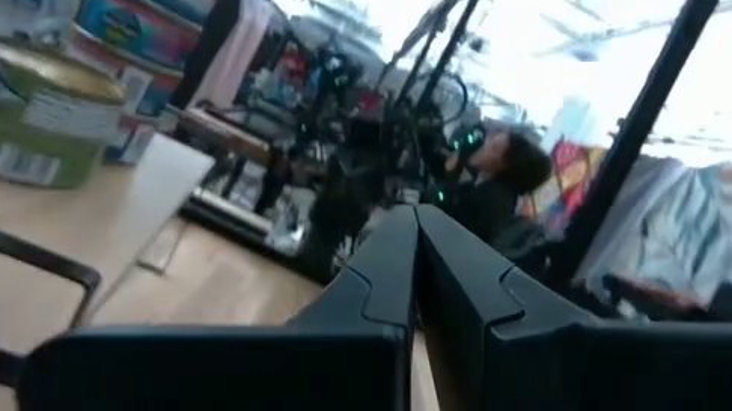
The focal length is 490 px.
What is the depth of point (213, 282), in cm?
60.5
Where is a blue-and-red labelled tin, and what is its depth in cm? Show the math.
Location: (121, 18)
Edge pixels: (124, 50), (149, 2)
Apparent size = √((149 - 124)² + (50 - 2)²) = 54 px
Physical size ≈ 4.0 cm
Distance from the camera = focal length × physical size / apparent size = 490 × 4.0 / 54 = 36.3 cm
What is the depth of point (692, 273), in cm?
259.8
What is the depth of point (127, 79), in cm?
36.5
